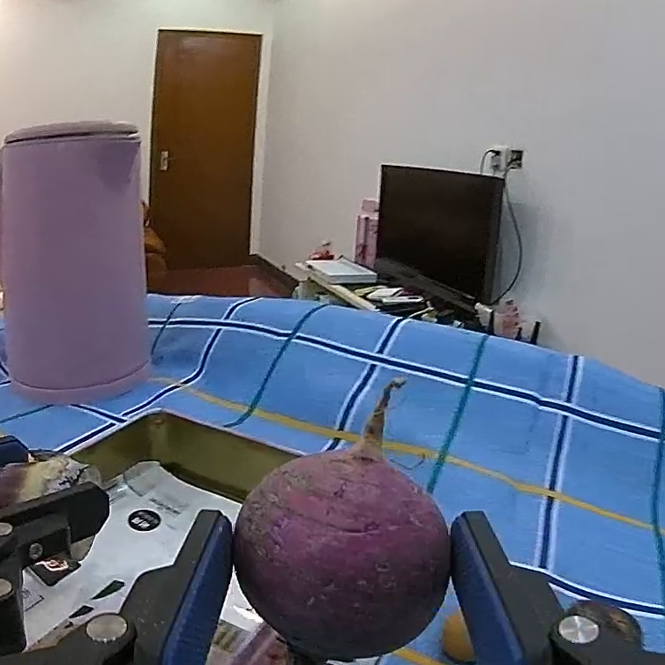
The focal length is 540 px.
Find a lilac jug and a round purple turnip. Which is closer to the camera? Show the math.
Lilac jug: at (69, 243), depth ≈ 37.1 cm
Round purple turnip: at (339, 541), depth ≈ 10.0 cm
Compare the depths: 10.0 < 37.1
Answer: round purple turnip
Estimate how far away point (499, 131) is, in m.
1.760
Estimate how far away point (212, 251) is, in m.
4.375
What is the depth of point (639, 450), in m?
0.341
